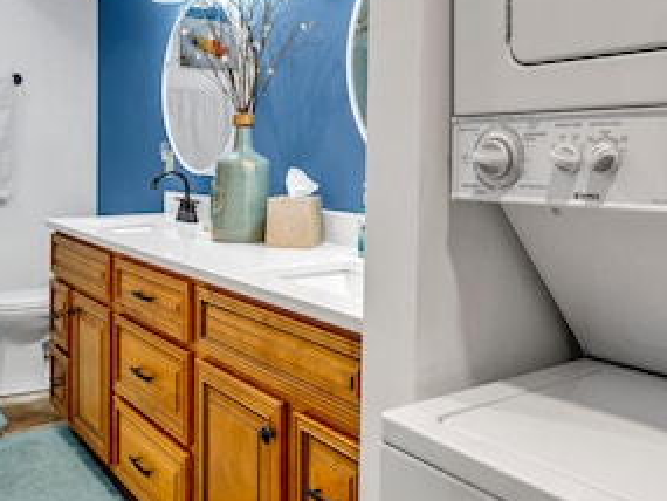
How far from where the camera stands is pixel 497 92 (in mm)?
965

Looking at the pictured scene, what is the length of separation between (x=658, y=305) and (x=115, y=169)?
363cm

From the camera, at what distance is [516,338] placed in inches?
47.0

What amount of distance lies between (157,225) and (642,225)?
8.65ft

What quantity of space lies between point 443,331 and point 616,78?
1.49 ft

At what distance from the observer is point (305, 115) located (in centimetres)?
273

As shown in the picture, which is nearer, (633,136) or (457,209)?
(633,136)

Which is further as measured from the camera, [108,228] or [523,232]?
[108,228]

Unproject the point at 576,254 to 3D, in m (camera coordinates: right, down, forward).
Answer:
(0.36, 0.00, 1.07)

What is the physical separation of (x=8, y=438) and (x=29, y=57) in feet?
7.24

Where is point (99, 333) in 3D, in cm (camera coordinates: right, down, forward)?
(-86, 29, 268)

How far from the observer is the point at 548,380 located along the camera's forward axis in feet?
3.77

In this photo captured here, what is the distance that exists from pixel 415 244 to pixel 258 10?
6.80 feet

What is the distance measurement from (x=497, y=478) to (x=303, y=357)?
2.50ft

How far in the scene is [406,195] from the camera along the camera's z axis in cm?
108

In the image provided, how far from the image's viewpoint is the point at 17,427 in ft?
10.7

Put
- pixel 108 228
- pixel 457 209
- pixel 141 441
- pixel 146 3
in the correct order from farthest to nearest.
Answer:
pixel 146 3, pixel 108 228, pixel 141 441, pixel 457 209

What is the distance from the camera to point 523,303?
1.20 metres

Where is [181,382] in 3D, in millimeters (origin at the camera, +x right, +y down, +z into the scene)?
(-425, 361, 2055)

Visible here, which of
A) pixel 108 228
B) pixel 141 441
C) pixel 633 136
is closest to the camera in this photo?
pixel 633 136

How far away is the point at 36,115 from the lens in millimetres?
4203

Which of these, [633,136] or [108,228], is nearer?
[633,136]

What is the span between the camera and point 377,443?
123 centimetres
